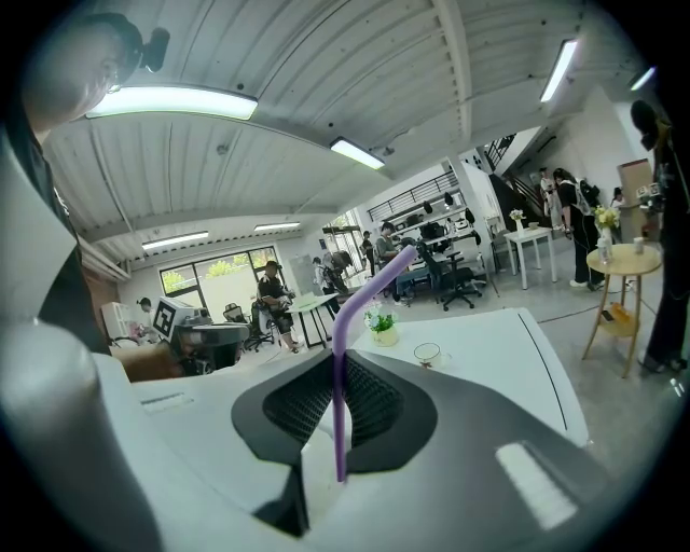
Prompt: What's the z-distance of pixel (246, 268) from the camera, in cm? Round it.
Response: 467 centimeters

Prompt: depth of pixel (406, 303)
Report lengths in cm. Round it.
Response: 293 centimeters

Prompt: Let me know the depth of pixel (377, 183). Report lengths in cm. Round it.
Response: 378 centimeters

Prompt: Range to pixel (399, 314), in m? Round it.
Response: 2.72 meters

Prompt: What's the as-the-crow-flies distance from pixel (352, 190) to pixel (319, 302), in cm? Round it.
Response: 304 centimeters

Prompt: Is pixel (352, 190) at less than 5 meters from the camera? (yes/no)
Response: Yes

